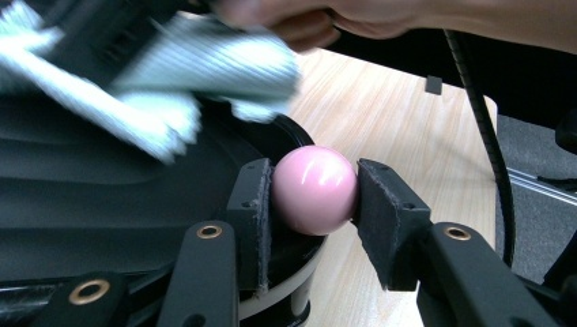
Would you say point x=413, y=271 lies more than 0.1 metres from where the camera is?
no

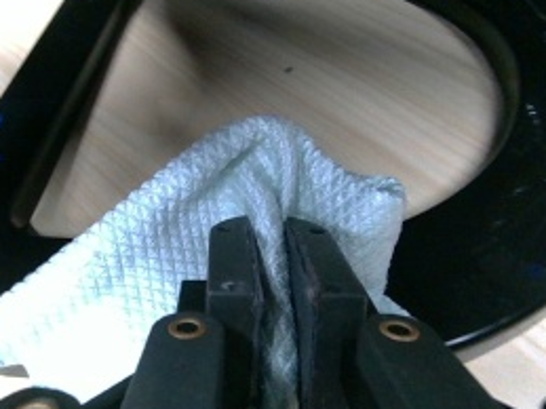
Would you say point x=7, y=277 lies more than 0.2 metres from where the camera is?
no

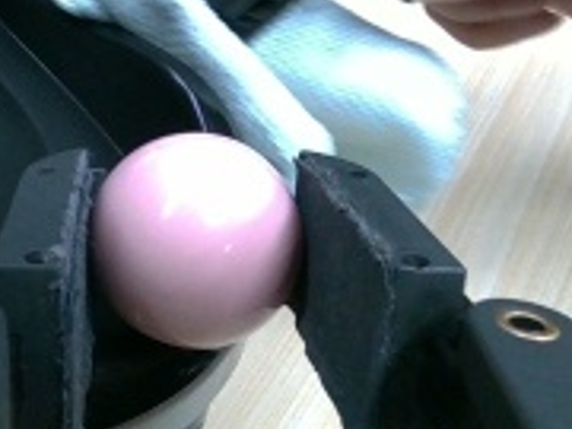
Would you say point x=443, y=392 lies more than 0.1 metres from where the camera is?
no

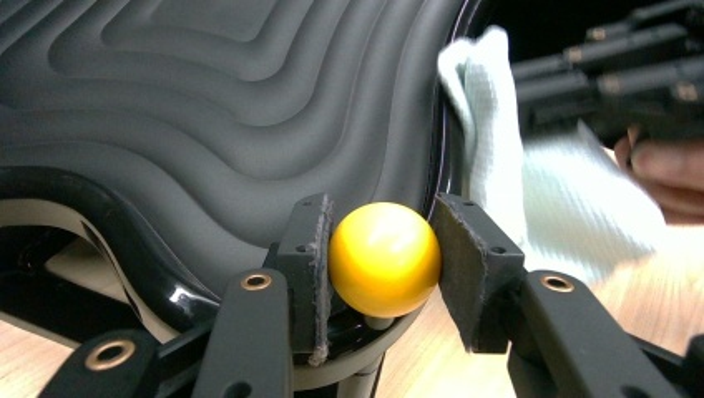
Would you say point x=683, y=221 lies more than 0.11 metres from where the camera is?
yes

